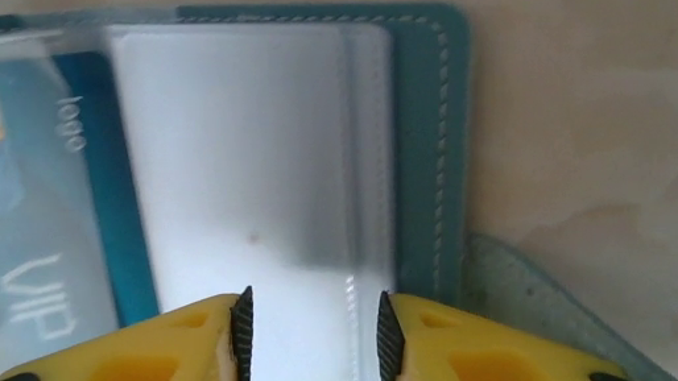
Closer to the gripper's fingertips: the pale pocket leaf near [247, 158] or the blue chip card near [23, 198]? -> pale pocket leaf
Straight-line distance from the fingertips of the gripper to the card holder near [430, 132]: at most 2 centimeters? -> nope
